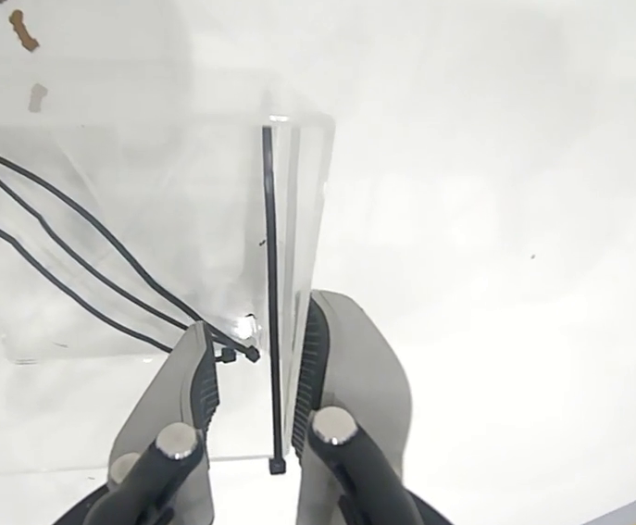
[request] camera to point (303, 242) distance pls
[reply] 0.135 meters.
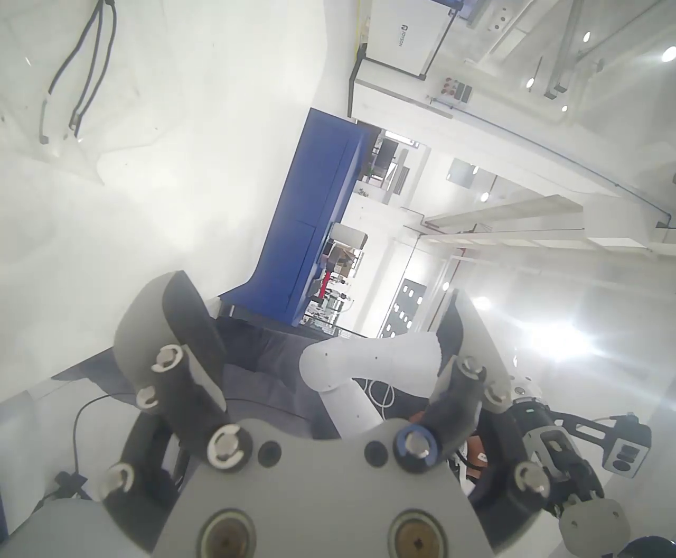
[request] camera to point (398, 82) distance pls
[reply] 4.231 meters.
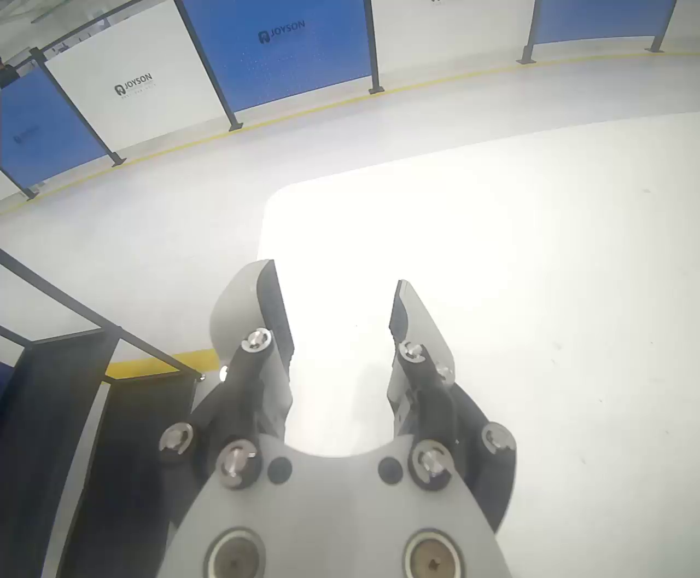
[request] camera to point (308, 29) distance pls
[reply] 2.174 meters.
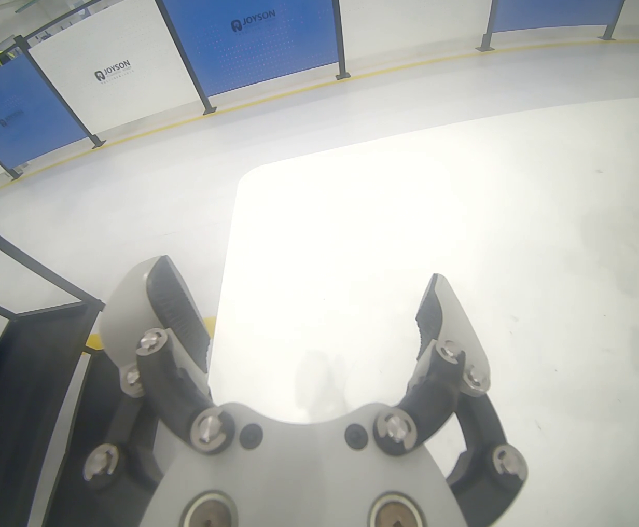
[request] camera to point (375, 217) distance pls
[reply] 0.349 meters.
